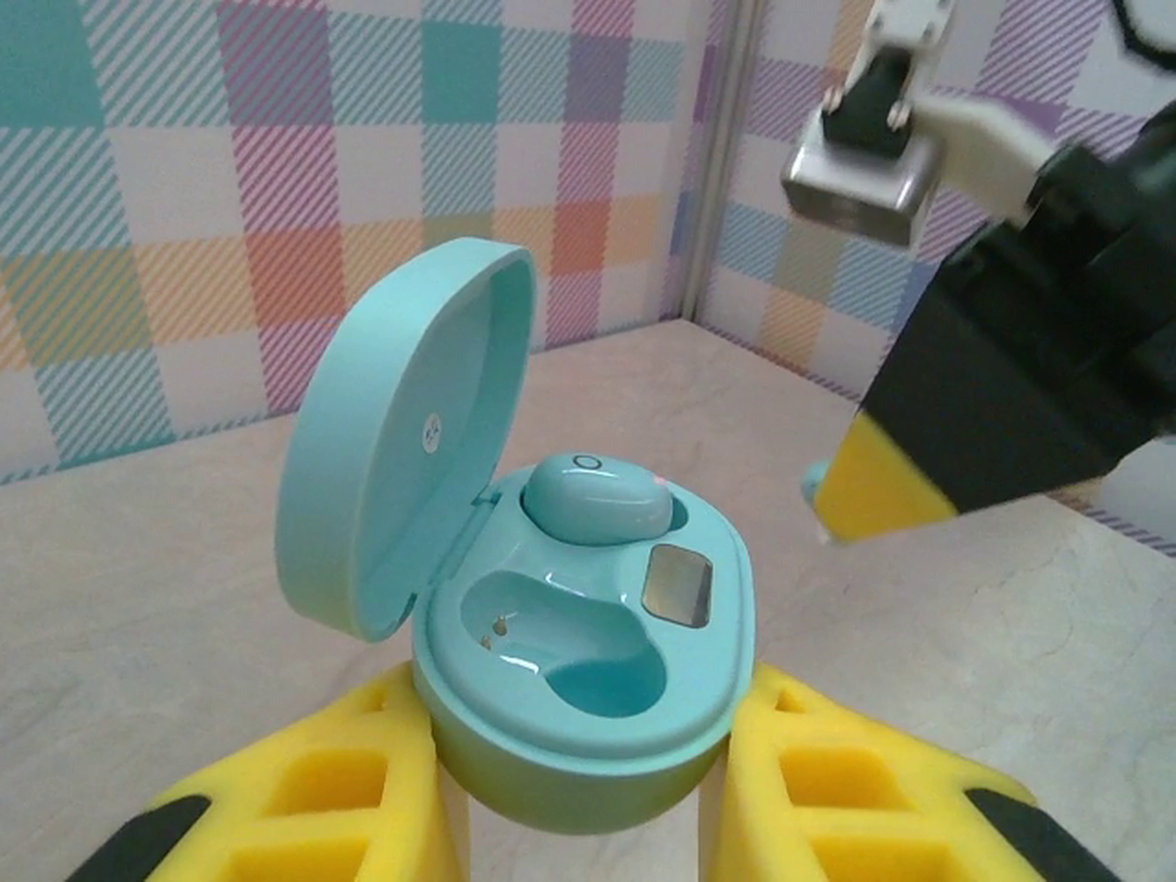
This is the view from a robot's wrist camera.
[request] in this photo, which way does the light-blue charging case seen at x=401, y=504 have to slide to end up at the earbud seen at x=585, y=500: right or left?
[reply] right
[request] Is the earbud seen at x=585, y=500 small enough across to fit between gripper fingers set to 26 mm? Return a boolean.
[reply] true
